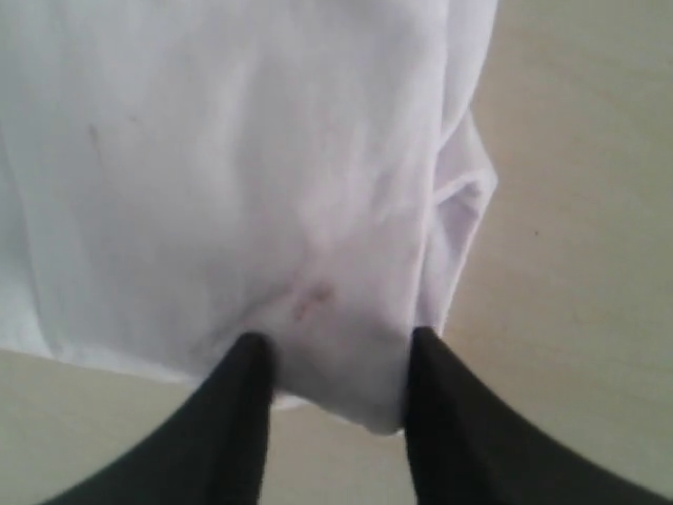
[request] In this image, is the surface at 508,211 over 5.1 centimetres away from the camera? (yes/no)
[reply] yes
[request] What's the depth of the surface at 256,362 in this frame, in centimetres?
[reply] The camera is 10.1 centimetres from the surface at 256,362.
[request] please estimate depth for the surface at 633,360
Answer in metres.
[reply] Maybe 0.126 metres.
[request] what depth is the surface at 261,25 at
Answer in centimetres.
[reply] 12.3 centimetres, roughly.
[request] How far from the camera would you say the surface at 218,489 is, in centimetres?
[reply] It's about 6.4 centimetres away.
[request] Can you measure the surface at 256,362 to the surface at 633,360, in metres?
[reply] Best guess: 0.091 metres.
